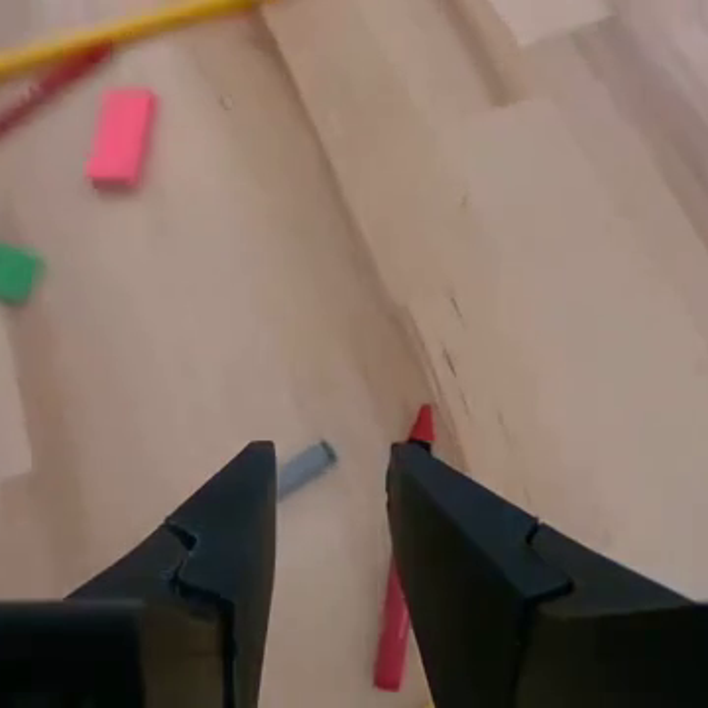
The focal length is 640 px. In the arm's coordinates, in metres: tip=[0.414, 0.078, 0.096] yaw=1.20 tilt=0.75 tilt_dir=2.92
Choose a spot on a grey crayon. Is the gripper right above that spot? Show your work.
Grey crayon: pixel (307, 467)
Spot straight below the gripper: (353, 537)
Error right in the image ≈ -0.014 m
Error up in the image ≈ 0.022 m
Image right, in the arm's axes = (cos(yaw), sin(yaw)) = (cos(1.20), sin(1.20)) = (0.362, 0.932)
Image up, in the arm's axes = (-sin(yaw), cos(yaw)) = (-0.932, 0.362)
Move = error right · image right + error up · image up = -0.014 · (0.362, 0.932) + 0.022 · (-0.932, 0.362) = (-0.026, -0.005) m
New position = tip + move = (0.414, 0.078) + (-0.026, -0.005) = (0.388, 0.073) m
Length of the move = √((-0.026)² + (-0.005)²) = 0.026 m
Lined up (within 0.02 m)? 0.026 ≥ 0.02, so no
